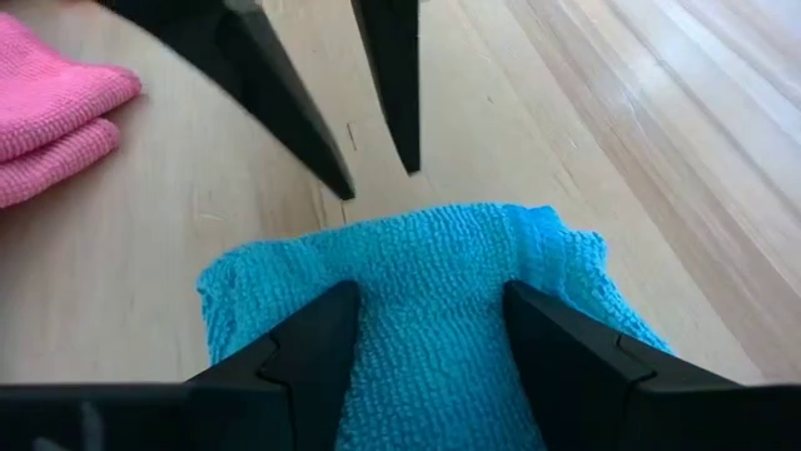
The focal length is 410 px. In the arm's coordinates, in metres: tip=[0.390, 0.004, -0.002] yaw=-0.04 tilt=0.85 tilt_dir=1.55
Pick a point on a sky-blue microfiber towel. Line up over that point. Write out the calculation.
Sky-blue microfiber towel: at (434, 399)
Where the gripper would land: (440, 296)
Gap right in the picture ≈ -0.002 m
Gap up in the picture ≈ -0.025 m
Picture right, in the arm's axes = (cos(yaw), sin(yaw)) = (cos(-0.04), sin(-0.04)) = (0.999, -0.040)
Picture up, in the arm's axes = (-sin(yaw), cos(yaw)) = (0.040, 0.999)
Move = gap right × picture right + gap up × picture up = -0.002 × (0.999, -0.040) + (-0.025) × (0.040, 0.999) = (-0.003, -0.025) m
Target = tip + move = (0.390, 0.004) + (-0.003, -0.025) = (0.387, -0.021) m
Distance to move = √((-0.003)² + (-0.025)²) = 0.025 m
Lined up to begin with (within 0.02 m)? 0.025 ≥ 0.02, so no
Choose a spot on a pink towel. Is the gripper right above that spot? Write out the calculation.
Pink towel: at (59, 93)
Where the gripper would land: (440, 296)
Gap right in the picture ≈ -0.128 m
Gap up in the picture ≈ 0.069 m
Picture right, in the arm's axes = (cos(yaw), sin(yaw)) = (cos(-0.04), sin(-0.04)) = (0.999, -0.040)
Picture up, in the arm's axes = (-sin(yaw), cos(yaw)) = (0.040, 0.999)
Move = gap right × picture right + gap up × picture up = -0.128 × (0.999, -0.040) + 0.069 × (0.040, 0.999) = (-0.125, 0.074) m
Target = tip + move = (0.390, 0.004) + (-0.125, 0.074) = (0.265, 0.078) m
Distance to move = √((-0.125)² + 0.074²) = 0.145 m
Lined up (within 0.02 m)? 0.145 ≥ 0.02, so no
